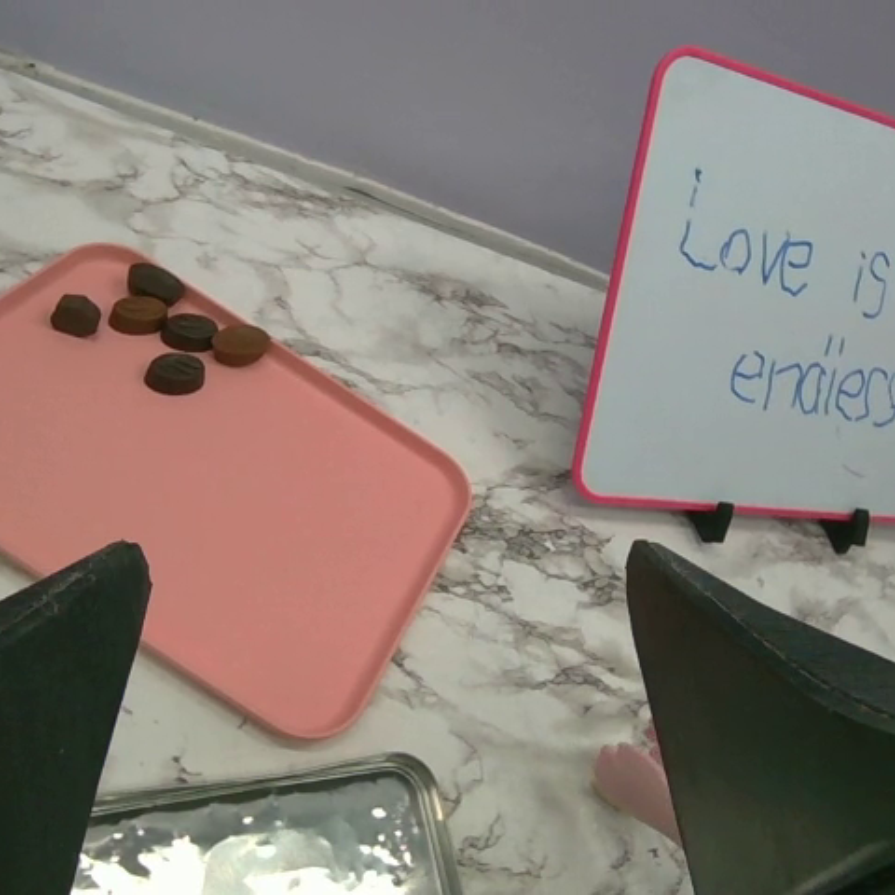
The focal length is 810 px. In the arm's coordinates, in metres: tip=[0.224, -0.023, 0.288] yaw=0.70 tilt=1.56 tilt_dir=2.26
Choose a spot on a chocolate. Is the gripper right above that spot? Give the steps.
Chocolate: at (176, 373)
Spot straight below the gripper: (162, 878)
Error right in the image ≈ -0.046 m
Error up in the image ≈ 0.271 m
Image right, in the arm's axes = (cos(yaw), sin(yaw)) = (cos(0.70), sin(0.70)) = (0.765, 0.644)
Image up, in the arm's axes = (-sin(yaw), cos(yaw)) = (-0.644, 0.765)
Move = error right * image right + error up * image up = -0.046 * (0.765, 0.644) + 0.271 * (-0.644, 0.765) = (-0.210, 0.178) m
New position = tip + move = (0.224, -0.023) + (-0.210, 0.178) = (0.014, 0.155) m
Length of the move = sqrt((-0.210)^2 + 0.178^2) = 0.275 m
Lined up (within 0.02 m)? 0.275 >= 0.02, so no
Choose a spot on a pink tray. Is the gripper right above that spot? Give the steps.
Pink tray: at (286, 502)
Spot straight below the gripper: (162, 878)
Error right in the image ≈ 0.033 m
Error up in the image ≈ 0.206 m
Image right, in the arm's axes = (cos(yaw), sin(yaw)) = (cos(0.70), sin(0.70)) = (0.765, 0.644)
Image up, in the arm's axes = (-sin(yaw), cos(yaw)) = (-0.644, 0.765)
Move = error right * image right + error up * image up = 0.033 * (0.765, 0.644) + 0.206 * (-0.644, 0.765) = (-0.107, 0.179) m
New position = tip + move = (0.224, -0.023) + (-0.107, 0.179) = (0.117, 0.156) m
Length of the move = sqrt((-0.107)^2 + 0.179^2) = 0.209 m
Lined up (within 0.02 m)? 0.209 >= 0.02, so no
